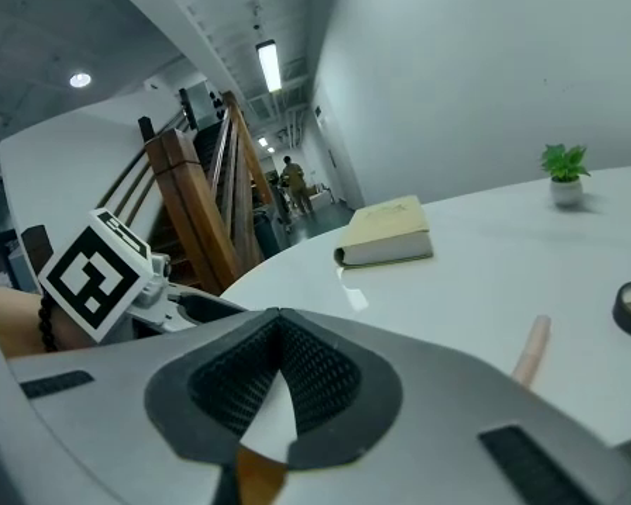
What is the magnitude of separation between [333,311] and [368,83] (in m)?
1.796

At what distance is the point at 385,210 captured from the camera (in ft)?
1.528

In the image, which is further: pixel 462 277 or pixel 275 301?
pixel 275 301

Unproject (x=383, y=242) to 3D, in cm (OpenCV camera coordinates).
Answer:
(11.2, -1.4, 34.7)

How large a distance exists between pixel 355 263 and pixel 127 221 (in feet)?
8.457

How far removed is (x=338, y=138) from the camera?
2.754 metres

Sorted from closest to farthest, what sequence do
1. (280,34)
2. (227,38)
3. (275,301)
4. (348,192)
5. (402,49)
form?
(275,301)
(402,49)
(227,38)
(280,34)
(348,192)

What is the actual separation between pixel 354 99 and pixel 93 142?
2.910 metres

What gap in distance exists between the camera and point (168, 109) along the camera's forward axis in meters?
3.094

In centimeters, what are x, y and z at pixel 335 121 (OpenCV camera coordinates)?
(32.3, -173.8, 250.8)

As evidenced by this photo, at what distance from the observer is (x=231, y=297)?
423mm

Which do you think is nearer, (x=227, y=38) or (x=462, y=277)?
(x=462, y=277)

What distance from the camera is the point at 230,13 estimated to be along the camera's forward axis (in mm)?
1045

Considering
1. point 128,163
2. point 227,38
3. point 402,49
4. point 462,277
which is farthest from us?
point 128,163

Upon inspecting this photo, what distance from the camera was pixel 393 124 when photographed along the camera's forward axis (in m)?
1.356

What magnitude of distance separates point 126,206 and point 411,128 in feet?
9.492

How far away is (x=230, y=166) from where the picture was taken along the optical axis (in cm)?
148.1

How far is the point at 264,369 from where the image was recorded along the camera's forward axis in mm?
101

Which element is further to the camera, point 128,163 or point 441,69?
point 128,163

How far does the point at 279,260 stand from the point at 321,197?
14.936 feet

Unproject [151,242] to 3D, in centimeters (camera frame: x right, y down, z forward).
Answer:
(-190.7, -3.8, 205.5)

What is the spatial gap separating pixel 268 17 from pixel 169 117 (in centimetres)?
316.7

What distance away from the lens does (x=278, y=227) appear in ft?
8.013
